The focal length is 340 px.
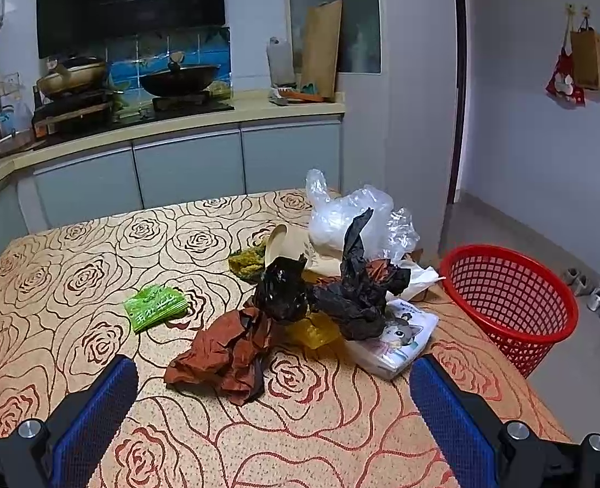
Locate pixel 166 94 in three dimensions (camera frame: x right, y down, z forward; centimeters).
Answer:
(-49.7, -58.3, 113.2)

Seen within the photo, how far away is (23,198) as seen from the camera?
0.85 metres

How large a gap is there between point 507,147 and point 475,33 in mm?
848

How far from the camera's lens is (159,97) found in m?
1.17

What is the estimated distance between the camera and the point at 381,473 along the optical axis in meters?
0.18

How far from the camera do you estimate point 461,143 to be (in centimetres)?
226.3

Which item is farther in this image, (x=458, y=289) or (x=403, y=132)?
(x=403, y=132)

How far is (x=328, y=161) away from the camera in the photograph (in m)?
1.26

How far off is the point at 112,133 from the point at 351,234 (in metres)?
0.98

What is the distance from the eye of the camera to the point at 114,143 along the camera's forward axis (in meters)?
0.93

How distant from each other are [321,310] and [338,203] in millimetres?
127

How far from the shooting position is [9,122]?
980mm

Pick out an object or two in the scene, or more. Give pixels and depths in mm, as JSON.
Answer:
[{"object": "rose-patterned table", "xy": [63, 285], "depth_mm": 363}, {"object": "cartoon cat", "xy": [398, 343], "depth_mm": 257}]

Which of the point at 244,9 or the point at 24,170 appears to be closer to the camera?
the point at 24,170

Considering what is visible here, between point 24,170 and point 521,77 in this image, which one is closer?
point 24,170

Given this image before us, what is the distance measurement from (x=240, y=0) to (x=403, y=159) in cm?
111.0

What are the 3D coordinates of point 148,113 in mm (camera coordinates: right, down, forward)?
(-574, -518, 1150)

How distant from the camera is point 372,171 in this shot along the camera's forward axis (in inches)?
44.02
